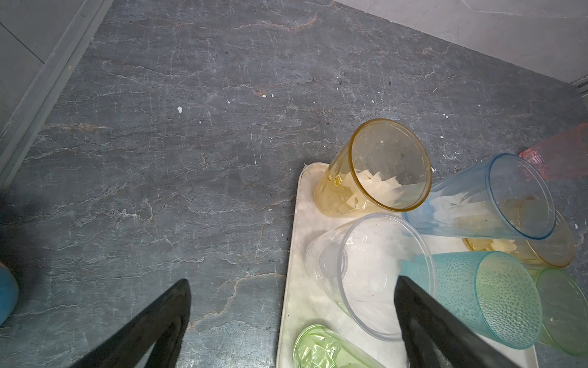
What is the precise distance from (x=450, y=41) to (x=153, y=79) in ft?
2.18

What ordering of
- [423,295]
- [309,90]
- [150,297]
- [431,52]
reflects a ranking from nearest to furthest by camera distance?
[423,295] < [150,297] < [309,90] < [431,52]

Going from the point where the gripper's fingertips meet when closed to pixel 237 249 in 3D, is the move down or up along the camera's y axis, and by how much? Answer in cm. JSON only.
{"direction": "down", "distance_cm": 3.9}

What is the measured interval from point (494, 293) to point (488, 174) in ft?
0.36

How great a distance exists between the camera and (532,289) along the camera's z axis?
208 mm

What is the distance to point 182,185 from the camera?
278 mm

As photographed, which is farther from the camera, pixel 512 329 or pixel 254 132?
pixel 254 132

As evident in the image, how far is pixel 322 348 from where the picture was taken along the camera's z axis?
0.22 m

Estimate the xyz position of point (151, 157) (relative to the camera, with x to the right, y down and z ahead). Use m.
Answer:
(-0.193, -0.024, 0.280)

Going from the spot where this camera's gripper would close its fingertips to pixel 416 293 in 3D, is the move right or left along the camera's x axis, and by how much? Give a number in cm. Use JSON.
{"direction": "right", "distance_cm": 5.0}

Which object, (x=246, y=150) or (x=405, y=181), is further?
(x=246, y=150)

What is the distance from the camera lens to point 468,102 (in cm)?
45.1

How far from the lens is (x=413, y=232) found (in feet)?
0.57

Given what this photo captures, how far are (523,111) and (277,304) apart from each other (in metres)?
0.67

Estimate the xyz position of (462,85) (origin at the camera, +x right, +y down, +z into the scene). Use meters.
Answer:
(0.380, -0.191, 0.463)

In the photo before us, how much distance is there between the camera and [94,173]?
26.0 cm

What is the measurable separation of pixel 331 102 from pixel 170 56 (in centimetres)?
27.4

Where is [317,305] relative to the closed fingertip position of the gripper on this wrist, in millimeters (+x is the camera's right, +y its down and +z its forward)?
(31, 107, 172)

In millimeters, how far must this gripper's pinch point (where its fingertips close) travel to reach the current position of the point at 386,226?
121

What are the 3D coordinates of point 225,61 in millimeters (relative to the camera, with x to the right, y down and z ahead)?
(-114, -181, 349)

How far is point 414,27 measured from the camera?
496 mm

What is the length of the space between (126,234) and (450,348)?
311 mm

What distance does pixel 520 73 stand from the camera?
1.739 feet

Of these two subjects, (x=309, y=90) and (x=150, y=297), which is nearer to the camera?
(x=150, y=297)

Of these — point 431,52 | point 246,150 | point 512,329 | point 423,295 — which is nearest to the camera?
point 423,295

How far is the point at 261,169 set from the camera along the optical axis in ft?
1.01

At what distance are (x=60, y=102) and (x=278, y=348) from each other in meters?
0.41
